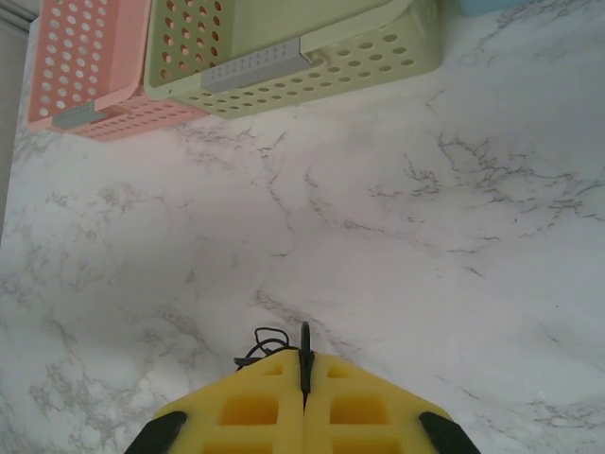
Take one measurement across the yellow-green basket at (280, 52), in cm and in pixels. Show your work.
Real size ~ 21.4 cm
Edges: (146, 59), (440, 59)
Apparent size = 440 - 146 = 294 px
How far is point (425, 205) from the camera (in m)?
0.239
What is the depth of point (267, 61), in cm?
21.6
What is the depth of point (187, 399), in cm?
6.9
